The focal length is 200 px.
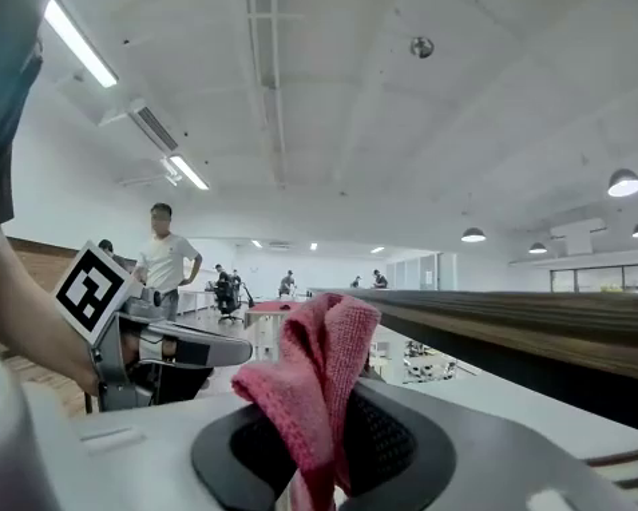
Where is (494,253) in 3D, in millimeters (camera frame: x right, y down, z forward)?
(5122, -190, 4756)

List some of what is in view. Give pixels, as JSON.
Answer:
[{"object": "cloth", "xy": [312, 388]}, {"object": "rail", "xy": [573, 327]}]

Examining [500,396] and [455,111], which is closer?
[500,396]

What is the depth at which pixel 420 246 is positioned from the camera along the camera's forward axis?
4.710m

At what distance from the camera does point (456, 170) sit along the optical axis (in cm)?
333.9

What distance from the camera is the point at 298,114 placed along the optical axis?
265.6 cm

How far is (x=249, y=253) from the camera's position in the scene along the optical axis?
6285 millimetres

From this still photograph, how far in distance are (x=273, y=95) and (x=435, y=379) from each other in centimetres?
684.6

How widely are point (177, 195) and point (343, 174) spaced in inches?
153.84

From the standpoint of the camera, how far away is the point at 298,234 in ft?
15.103

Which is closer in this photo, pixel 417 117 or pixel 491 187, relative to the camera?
pixel 417 117

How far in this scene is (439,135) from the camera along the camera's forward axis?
8.860 ft

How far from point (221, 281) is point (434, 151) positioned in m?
5.325

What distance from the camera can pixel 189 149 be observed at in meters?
3.021

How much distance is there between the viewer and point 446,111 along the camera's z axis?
2236mm

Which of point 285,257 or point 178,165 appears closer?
point 178,165

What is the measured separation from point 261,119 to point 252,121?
24.0cm

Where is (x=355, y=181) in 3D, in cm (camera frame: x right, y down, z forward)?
(78.2, -165.7, 435.5)
